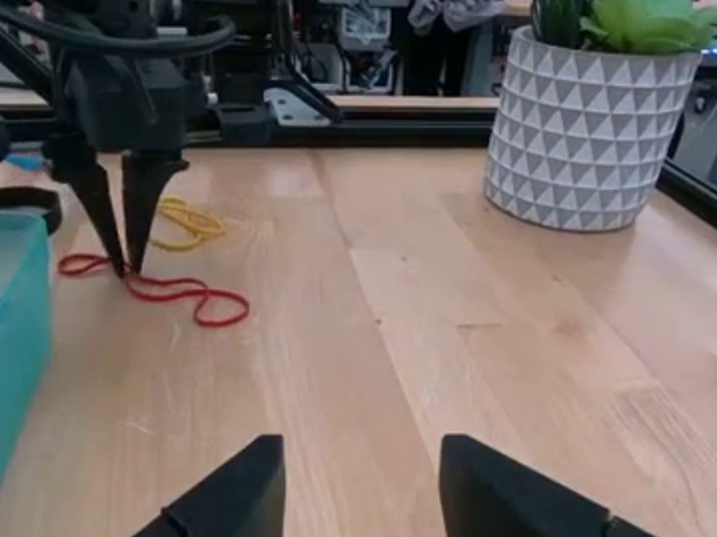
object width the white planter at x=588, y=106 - 12.0 cm
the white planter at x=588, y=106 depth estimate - 43.5 cm
